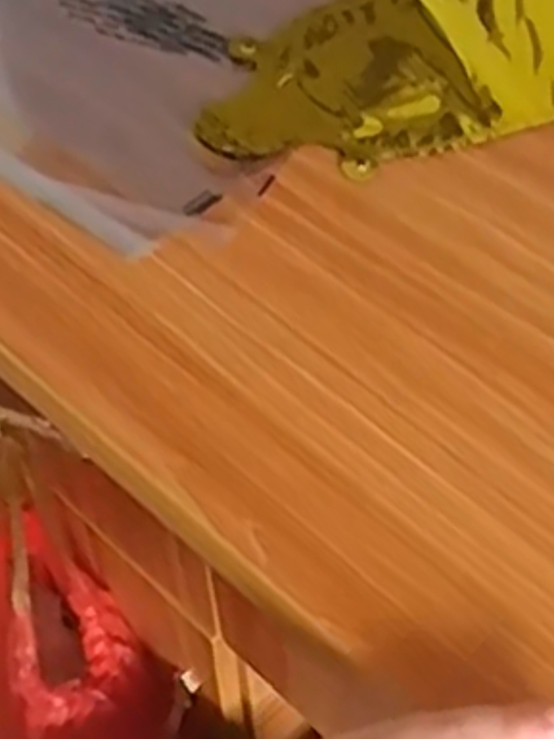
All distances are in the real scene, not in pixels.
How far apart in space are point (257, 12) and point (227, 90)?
5.7cm

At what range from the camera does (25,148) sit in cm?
47.7

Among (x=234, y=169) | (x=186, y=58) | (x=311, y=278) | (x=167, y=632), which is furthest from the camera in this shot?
(x=167, y=632)

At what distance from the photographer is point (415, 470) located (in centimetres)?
37.7

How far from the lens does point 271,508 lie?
36.6 centimetres

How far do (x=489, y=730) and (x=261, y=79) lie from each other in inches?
12.12

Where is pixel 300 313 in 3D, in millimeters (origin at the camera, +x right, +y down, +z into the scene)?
(8, -20, 414)

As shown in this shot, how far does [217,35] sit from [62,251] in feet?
0.484

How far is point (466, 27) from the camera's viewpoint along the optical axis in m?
0.531

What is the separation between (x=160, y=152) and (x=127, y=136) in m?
0.017

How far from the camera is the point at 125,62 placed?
512 millimetres

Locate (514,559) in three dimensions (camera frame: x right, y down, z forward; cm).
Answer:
(7.4, 6.0, 35.4)

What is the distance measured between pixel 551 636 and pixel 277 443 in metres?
0.110

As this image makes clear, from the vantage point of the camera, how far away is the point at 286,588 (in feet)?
1.147

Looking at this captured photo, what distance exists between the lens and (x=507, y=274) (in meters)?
0.427

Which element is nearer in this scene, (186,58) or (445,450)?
(445,450)

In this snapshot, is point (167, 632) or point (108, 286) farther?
point (167, 632)

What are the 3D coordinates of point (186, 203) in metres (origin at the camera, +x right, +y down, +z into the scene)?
(-0.035, -0.066, 0.460)

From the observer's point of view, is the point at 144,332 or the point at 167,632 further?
the point at 167,632

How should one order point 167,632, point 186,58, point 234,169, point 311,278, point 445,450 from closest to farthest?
point 445,450 → point 311,278 → point 234,169 → point 186,58 → point 167,632

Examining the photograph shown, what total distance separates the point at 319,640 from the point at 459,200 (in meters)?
0.196

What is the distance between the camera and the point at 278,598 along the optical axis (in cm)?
34.8

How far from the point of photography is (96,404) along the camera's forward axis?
0.400 m
